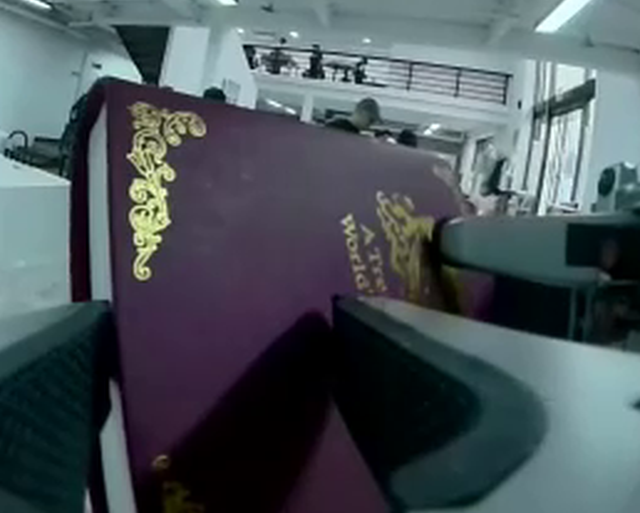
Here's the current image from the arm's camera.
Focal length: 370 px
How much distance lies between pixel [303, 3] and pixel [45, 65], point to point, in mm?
approximately 3725 mm
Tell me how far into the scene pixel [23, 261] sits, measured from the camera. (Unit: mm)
approximately 2155 mm
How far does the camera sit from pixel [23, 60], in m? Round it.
approximately 3.46 m
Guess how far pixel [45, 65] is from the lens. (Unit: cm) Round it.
approximately 376 cm
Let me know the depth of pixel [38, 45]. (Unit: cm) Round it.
approximately 352 cm
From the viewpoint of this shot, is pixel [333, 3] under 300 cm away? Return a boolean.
false
